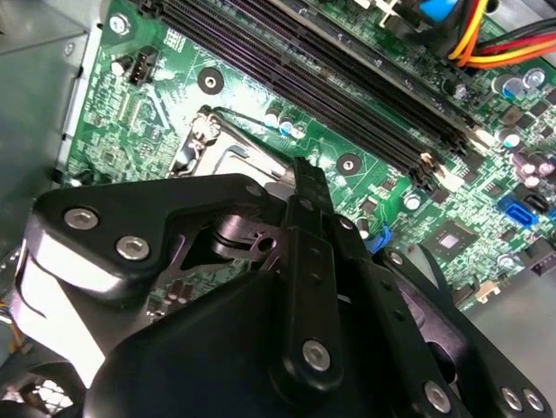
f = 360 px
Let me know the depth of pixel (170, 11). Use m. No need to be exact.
around 0.13 m
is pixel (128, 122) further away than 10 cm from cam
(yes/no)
yes
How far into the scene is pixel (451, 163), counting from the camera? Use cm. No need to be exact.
around 16 cm
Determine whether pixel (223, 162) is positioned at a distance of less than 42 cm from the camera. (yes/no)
yes
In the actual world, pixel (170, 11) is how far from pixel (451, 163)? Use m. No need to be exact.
around 0.13 m
